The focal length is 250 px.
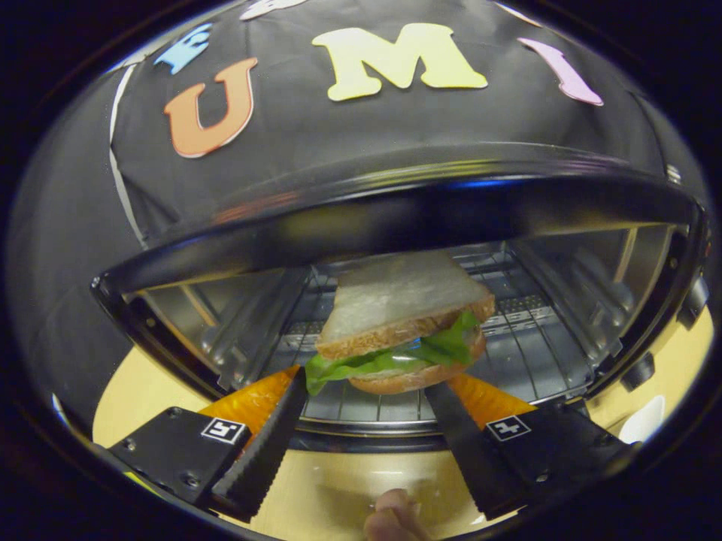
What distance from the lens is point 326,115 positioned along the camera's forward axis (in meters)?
0.390

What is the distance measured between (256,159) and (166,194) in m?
0.262

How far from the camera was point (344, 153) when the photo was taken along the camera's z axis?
0.428 m

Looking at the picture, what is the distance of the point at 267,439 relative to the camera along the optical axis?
0.068 meters

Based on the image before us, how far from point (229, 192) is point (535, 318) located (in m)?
0.585

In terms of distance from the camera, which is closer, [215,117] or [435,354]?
[435,354]

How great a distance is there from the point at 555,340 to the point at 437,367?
15.2cm

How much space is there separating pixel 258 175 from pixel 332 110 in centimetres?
21.8

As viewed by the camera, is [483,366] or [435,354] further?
[483,366]

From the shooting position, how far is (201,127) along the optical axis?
387mm

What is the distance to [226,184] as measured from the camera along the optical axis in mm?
449

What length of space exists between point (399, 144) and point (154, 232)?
61.5 cm

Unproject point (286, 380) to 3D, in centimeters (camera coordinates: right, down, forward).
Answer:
(-4.2, 7.1, 12.0)

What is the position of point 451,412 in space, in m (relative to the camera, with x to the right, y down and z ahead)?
(0.043, 0.075, 0.090)

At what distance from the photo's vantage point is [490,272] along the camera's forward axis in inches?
10.05

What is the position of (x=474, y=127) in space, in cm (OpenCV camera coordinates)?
(23.6, -33.9, 38.1)

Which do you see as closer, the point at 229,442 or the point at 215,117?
the point at 229,442

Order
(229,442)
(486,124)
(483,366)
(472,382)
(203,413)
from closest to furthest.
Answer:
(229,442) < (203,413) < (472,382) < (483,366) < (486,124)

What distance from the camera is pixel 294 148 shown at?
0.426m

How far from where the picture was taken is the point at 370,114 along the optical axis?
0.385 metres

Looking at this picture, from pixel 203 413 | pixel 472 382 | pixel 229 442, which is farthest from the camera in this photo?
pixel 472 382

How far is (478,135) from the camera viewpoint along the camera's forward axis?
0.389 metres
